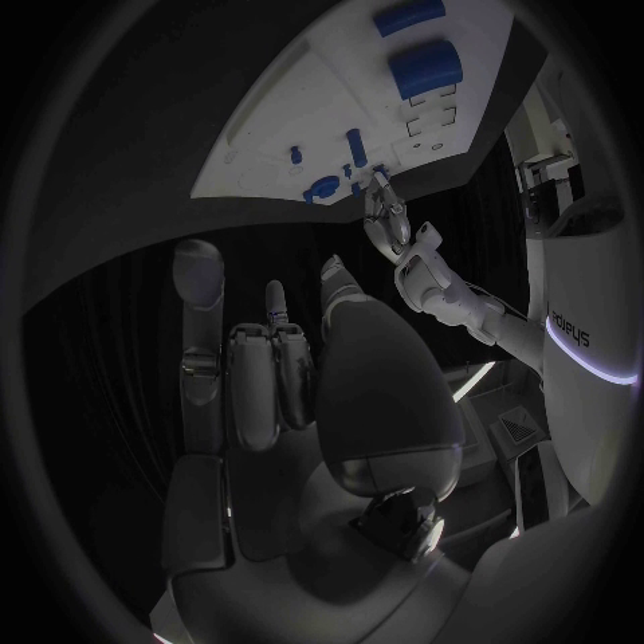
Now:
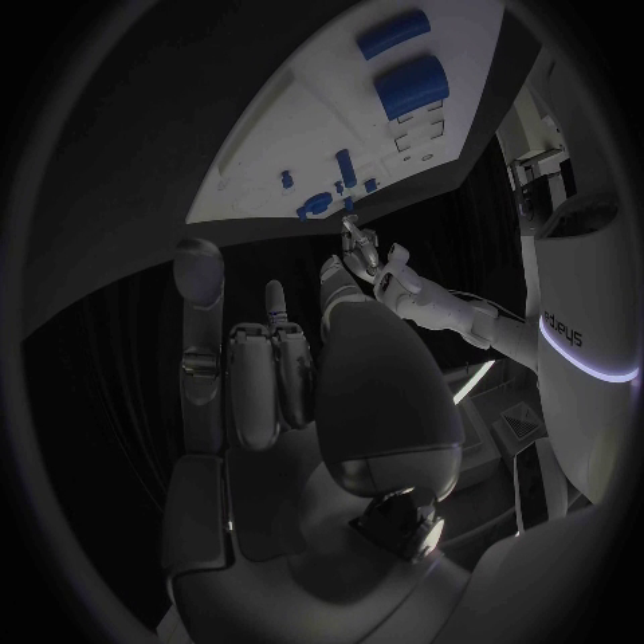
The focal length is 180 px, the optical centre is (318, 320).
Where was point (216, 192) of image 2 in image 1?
[223, 165]
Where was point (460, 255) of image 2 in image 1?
[465, 253]
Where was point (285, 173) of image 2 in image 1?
[294, 149]
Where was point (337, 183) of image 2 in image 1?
[345, 166]
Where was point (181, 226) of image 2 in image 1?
[186, 200]
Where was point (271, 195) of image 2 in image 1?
[279, 173]
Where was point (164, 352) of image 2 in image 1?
[164, 335]
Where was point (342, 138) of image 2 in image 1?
[354, 117]
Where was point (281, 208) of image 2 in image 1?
[287, 189]
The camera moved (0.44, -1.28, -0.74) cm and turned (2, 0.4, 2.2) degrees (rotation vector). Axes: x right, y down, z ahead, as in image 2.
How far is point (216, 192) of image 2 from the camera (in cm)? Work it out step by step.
In image 1: (223, 165)
Lens distortion: too large to triangulate
Estimated depth ≈ 18.4 cm
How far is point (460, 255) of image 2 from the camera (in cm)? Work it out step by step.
In image 1: (465, 253)
Lens distortion: too large to triangulate
Estimated depth ≈ 112.5 cm
